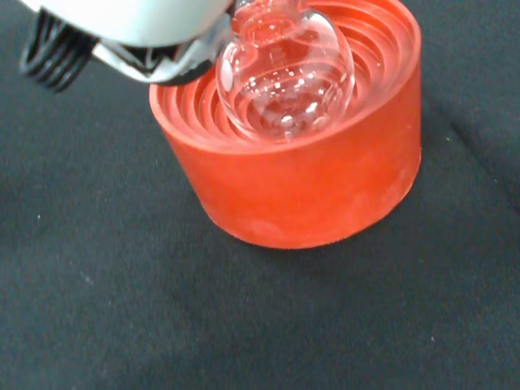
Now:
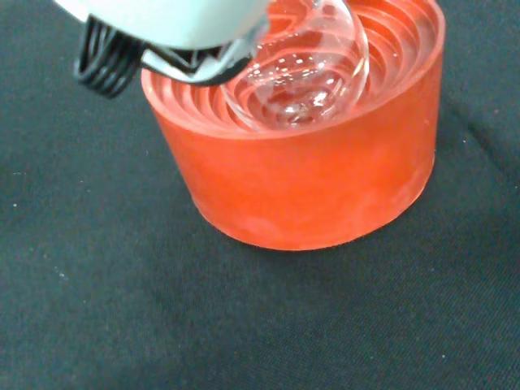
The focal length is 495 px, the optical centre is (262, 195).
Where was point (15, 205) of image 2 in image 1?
[38, 216]
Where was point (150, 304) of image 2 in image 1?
[169, 303]
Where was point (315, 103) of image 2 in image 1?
[309, 111]
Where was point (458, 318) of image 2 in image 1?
[445, 304]
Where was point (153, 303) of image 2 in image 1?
[171, 302]
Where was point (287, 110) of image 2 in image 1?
[283, 120]
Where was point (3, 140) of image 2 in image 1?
[22, 156]
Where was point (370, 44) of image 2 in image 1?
[355, 54]
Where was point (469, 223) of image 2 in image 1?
[454, 215]
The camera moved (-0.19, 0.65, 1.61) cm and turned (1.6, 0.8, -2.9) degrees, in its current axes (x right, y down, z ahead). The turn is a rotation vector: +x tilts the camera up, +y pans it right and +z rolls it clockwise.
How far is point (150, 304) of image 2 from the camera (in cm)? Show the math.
In image 1: (169, 303)
Lens distortion: small
Without the rotation = (169, 303) rotated by (-1.6, -0.8, 2.9) degrees = (155, 313)
Parallax in y = 313 − 304 = 9 px, too small to triangulate
Depth by eye ≈ 16.1 cm
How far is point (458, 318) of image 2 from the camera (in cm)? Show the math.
In image 1: (445, 304)
Lens distortion: small
Without the rotation = (445, 304) rotated by (-1.6, -0.8, 2.9) degrees = (432, 327)
Parallax in x = 432 − 458 = -26 px
Pixels from centre = 432 − 262 = 170 px
Depth = (focal length × move right − pixels from centre × move ahead) ÷ parallax = (495 × (-0.19) − 170 × 1.61) ÷ (-26) = (-94.05 − 273.7) ÷ (-26) = -367.75 ÷ (-26) = 14.1 cm
